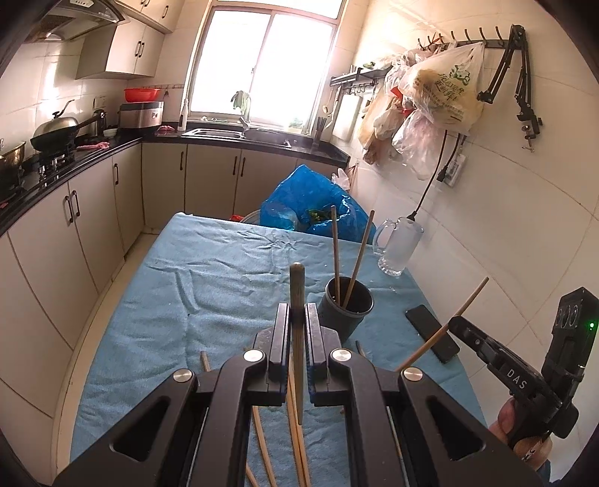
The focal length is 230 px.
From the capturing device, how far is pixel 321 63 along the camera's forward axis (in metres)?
1.499

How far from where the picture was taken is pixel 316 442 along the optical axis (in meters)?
0.227

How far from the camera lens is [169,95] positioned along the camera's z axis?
1391 mm

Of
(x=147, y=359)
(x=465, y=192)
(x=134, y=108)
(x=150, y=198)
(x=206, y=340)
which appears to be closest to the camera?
(x=147, y=359)

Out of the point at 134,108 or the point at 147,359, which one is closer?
the point at 147,359

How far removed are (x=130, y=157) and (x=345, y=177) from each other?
52.90 inches

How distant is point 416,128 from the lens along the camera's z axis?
0.636 meters

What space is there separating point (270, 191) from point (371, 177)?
2.244 ft

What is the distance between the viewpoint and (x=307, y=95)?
1.676 m

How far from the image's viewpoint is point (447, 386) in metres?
0.328

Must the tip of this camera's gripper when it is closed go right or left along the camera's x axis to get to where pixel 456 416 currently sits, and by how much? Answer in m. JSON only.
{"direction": "right", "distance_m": 0.047}

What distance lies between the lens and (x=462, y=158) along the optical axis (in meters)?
0.546

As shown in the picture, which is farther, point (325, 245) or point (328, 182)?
point (328, 182)

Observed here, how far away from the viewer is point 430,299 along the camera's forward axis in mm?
665

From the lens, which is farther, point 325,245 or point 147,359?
point 325,245

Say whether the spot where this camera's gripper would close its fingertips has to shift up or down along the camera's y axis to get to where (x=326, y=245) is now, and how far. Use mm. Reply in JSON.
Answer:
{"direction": "up", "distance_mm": 49}

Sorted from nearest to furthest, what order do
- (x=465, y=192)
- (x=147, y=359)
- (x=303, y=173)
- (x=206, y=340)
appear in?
(x=147, y=359) < (x=206, y=340) < (x=465, y=192) < (x=303, y=173)

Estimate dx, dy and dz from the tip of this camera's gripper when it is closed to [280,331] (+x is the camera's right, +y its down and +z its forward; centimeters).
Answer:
(-0.7, 0.0, -3.6)

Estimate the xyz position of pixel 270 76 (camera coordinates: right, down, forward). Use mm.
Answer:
(-235, -1493, 1543)

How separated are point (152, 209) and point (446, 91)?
1.829 m

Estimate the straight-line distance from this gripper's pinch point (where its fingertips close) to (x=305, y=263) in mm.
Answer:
422

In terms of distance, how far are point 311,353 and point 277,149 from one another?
145.9 centimetres

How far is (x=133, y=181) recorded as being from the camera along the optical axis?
1.201m

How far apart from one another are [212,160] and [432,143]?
1250 millimetres

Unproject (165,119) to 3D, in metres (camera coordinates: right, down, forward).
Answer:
(-1.137, -1.131, 1.506)

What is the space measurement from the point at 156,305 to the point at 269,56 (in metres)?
2.059

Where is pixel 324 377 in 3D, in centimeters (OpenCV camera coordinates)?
(0.9, 4.4, 7.1)
